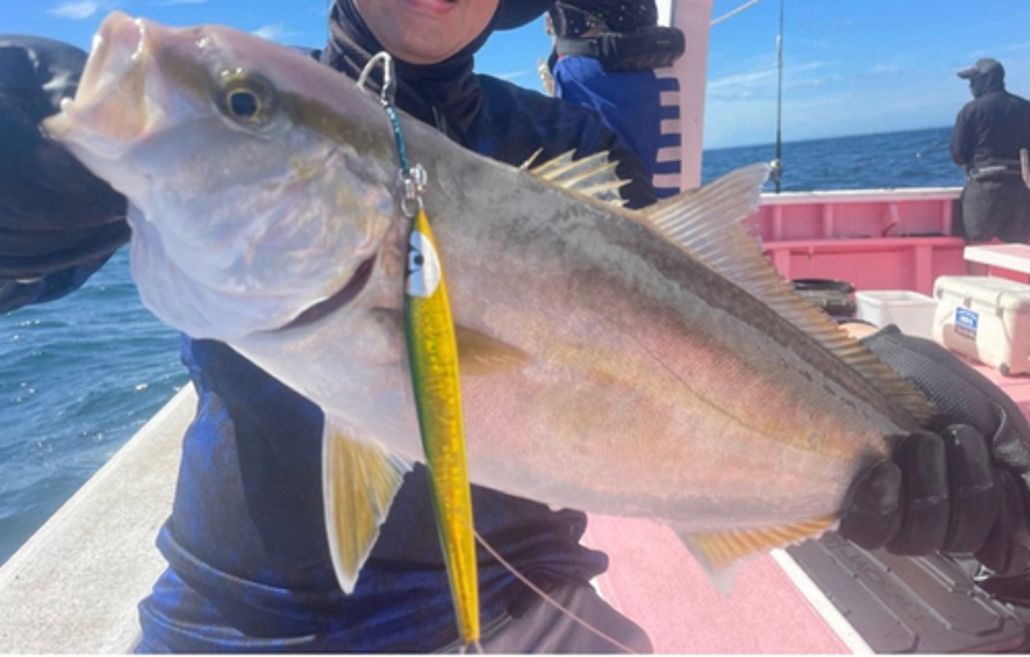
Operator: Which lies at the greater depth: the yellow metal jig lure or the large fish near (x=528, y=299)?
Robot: the large fish
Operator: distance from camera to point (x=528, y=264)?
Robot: 649 millimetres
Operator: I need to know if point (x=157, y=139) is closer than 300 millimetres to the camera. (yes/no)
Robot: no
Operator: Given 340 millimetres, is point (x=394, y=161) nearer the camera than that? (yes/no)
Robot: no
